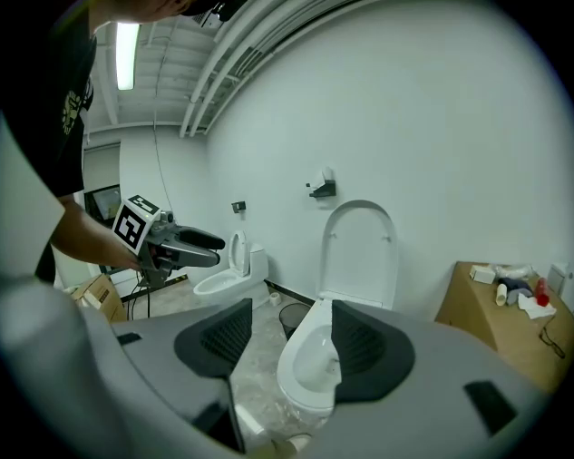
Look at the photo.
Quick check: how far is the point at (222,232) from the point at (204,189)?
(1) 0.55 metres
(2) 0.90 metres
(2) 0.90 metres
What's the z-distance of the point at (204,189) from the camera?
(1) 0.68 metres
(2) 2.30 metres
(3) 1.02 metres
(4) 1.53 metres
(2) 2.30 metres
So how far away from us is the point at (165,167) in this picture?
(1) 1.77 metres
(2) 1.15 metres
(1) 1.77 metres
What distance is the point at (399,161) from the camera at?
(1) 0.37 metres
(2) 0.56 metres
(2) 0.56 metres
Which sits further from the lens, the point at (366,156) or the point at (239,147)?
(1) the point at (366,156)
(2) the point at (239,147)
(2) the point at (239,147)
